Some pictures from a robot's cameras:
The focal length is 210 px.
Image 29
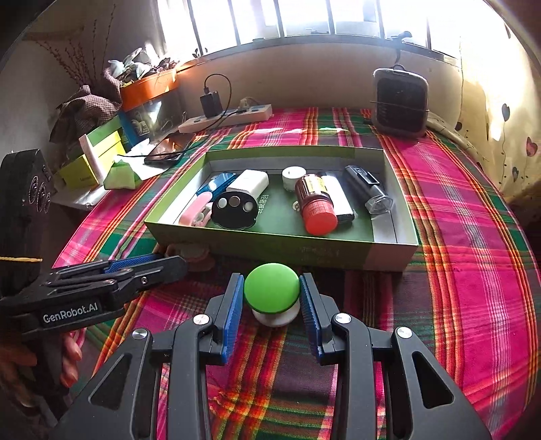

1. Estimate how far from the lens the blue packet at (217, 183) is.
approx. 24.0 cm
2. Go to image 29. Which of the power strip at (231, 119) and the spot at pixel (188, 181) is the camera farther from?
the power strip at (231, 119)
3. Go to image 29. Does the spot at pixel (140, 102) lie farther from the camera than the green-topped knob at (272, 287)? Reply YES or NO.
YES
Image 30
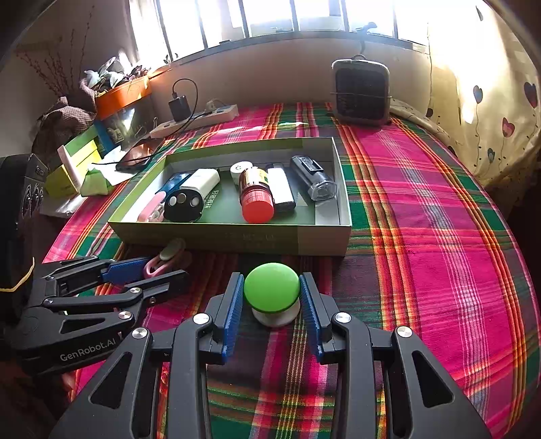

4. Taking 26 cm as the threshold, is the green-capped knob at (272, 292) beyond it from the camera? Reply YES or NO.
NO
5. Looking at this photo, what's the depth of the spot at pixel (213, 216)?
approx. 21.0 cm
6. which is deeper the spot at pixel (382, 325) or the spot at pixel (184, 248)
the spot at pixel (184, 248)
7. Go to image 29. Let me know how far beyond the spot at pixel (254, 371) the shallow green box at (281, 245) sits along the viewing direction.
approx. 3.7 cm
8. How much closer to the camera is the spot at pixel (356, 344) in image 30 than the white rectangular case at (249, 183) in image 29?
15.9 cm
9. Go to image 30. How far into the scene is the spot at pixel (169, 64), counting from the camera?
approx. 48.2 cm
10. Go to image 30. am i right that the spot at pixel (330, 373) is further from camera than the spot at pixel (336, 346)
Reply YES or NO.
YES
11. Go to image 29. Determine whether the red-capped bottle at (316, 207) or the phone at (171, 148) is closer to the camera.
the red-capped bottle
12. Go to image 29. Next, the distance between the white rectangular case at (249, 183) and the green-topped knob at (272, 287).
approx. 13.7 cm
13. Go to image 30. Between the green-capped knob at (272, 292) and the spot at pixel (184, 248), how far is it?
approx. 9.6 cm
